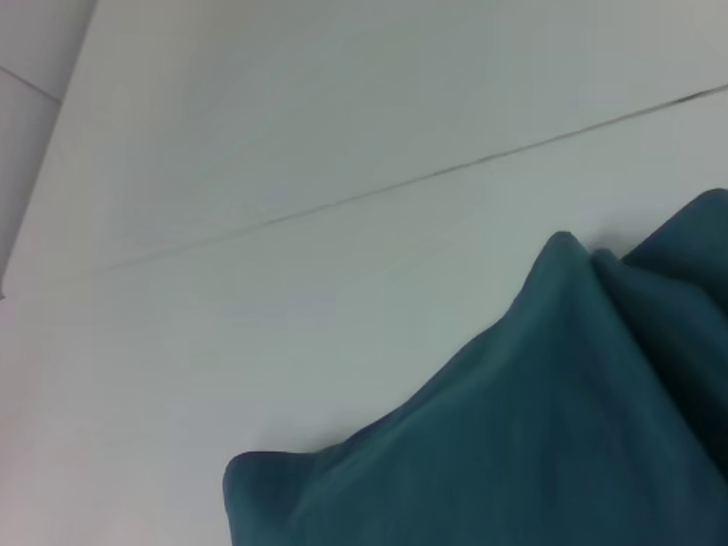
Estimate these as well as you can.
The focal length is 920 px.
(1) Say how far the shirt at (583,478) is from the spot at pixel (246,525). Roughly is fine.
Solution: 21 centimeters
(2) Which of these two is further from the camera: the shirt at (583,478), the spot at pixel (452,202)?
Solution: the spot at pixel (452,202)
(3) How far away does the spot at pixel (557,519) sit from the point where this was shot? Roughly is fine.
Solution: 36 centimeters
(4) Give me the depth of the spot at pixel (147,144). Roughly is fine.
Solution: 80 centimeters
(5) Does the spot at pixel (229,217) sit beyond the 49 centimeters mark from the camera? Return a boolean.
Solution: true
